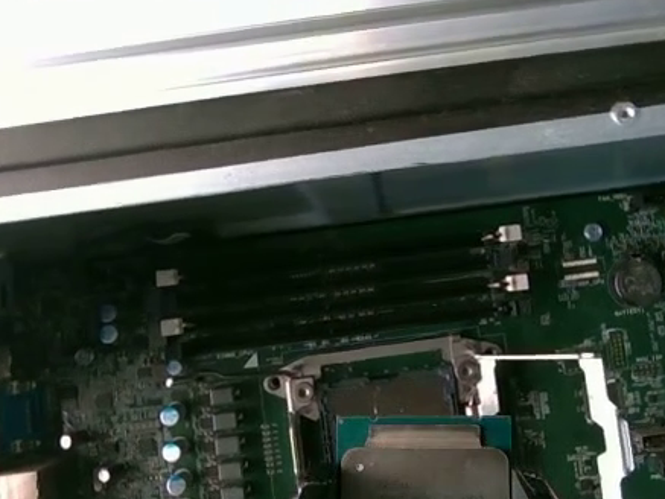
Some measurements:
**Find the depth of pixel (385, 400). Report lengths in inches. Leave out the unit.**
10.1

**Checking: how far is pixel (332, 324) from pixel (548, 168), in inches? Leave out the unit.**
4.5

**How much distance separates the camera from pixel (548, 168), in inches? Leave out the unit.**
7.7

**Depth of pixel (260, 142) from the viewer, in inches? Leave out the unit.**
4.7

**I'd like the distance from the camera to pixel (128, 180). Report lengths in inches. Leave out the unit.**
4.7

